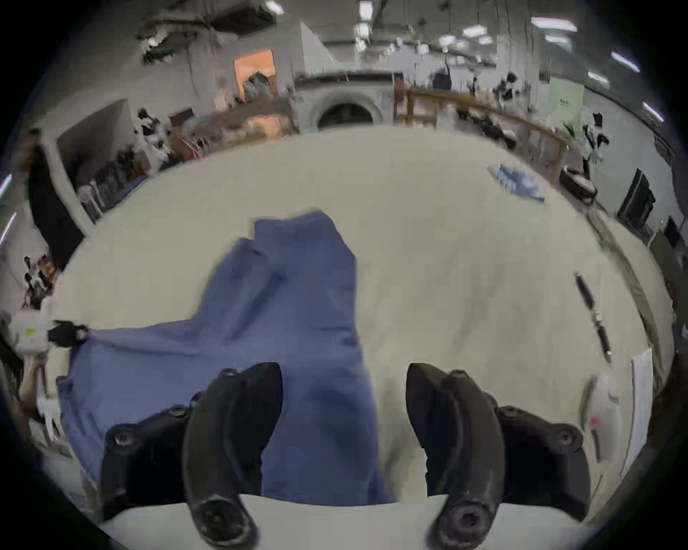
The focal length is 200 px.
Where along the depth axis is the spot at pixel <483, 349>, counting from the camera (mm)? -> 147 millimetres
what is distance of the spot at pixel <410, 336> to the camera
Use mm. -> 165 millimetres
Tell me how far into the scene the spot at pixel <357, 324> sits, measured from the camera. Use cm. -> 17.6 centimetres
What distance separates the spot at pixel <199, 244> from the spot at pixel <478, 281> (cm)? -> 39.0 centimetres
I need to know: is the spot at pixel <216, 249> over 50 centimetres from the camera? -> nope
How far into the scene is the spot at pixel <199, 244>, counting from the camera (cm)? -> 27.0 centimetres
